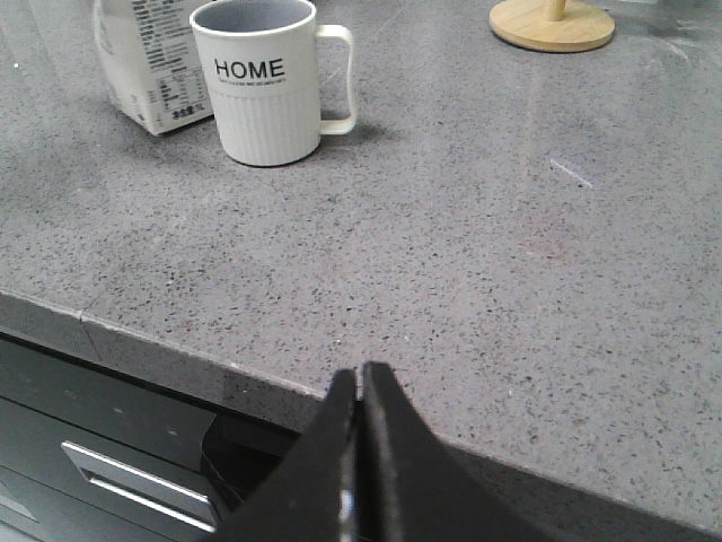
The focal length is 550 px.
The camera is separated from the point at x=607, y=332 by 270 millimeters.
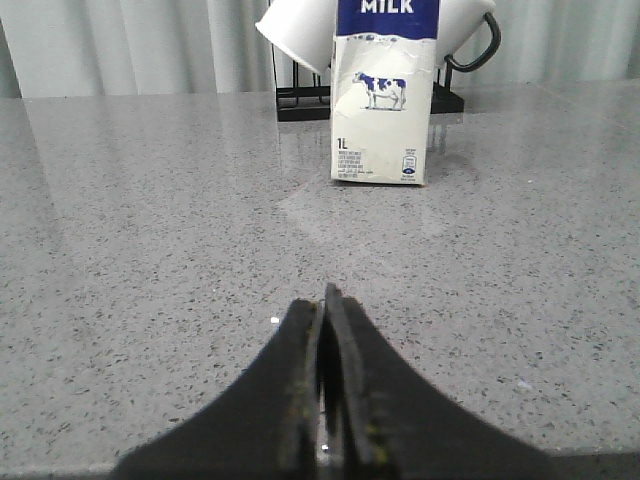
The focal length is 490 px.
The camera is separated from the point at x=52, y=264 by 298 millimeters.
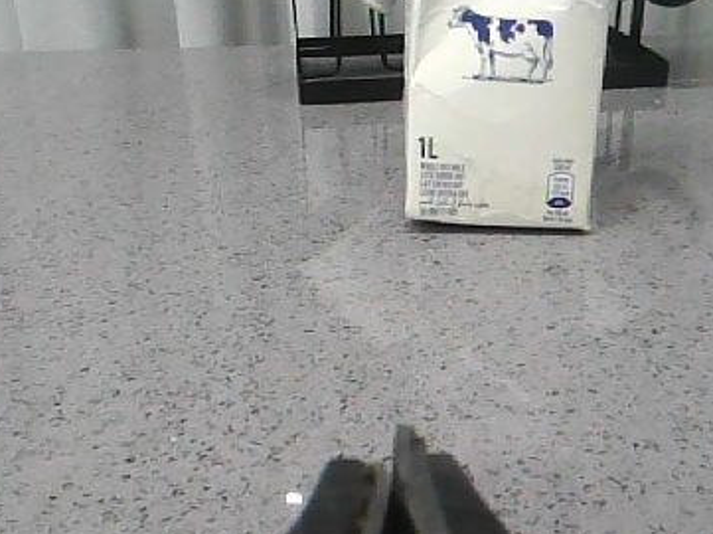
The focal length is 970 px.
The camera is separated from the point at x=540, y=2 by 347 millimeters.
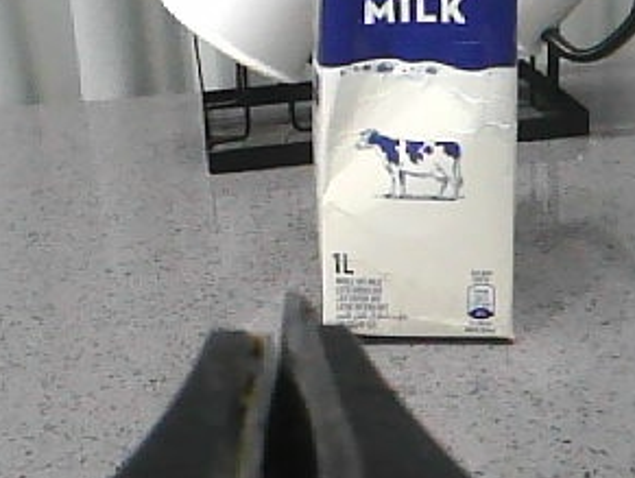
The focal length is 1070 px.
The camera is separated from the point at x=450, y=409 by 385 millimeters.
